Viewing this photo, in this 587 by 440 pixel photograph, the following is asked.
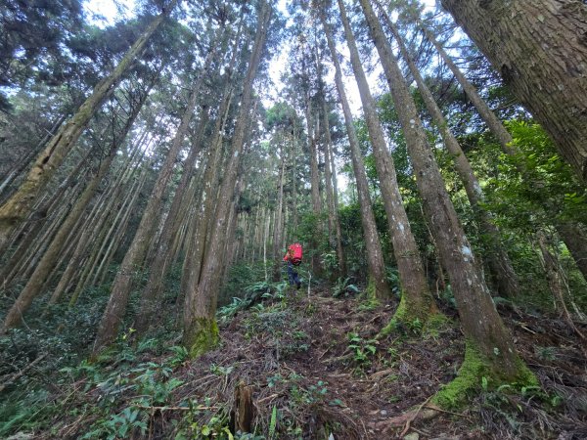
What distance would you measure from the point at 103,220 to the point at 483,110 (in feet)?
59.5

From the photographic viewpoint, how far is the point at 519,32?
1.29m

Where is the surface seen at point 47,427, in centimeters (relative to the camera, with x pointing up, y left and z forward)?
(-230, 273, 270)

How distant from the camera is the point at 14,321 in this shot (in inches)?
241

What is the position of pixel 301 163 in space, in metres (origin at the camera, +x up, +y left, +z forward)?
(4.35, -0.64, 18.88)

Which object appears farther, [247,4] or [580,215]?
[247,4]

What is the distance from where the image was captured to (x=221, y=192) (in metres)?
5.47

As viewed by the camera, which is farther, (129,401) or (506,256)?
(506,256)

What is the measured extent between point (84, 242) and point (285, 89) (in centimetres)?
1416

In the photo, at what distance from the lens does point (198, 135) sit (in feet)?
33.4

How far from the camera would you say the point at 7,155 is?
1570 cm

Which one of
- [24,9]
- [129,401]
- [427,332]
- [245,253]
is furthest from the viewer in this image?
[245,253]

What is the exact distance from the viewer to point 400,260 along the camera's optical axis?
15.4ft

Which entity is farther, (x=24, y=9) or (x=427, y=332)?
(x=24, y=9)

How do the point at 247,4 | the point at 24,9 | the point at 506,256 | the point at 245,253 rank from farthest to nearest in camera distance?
the point at 245,253 > the point at 247,4 > the point at 24,9 > the point at 506,256

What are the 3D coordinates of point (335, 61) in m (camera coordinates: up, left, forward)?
(5.62, -1.47, 8.62)

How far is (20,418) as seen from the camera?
2.84 m

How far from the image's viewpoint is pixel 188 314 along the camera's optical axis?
15.4 feet

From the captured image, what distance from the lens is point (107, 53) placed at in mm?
8977

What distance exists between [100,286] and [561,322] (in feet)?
61.3

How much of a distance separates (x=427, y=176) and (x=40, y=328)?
435 inches

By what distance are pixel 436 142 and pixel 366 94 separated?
134 inches

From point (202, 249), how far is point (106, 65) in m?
9.23
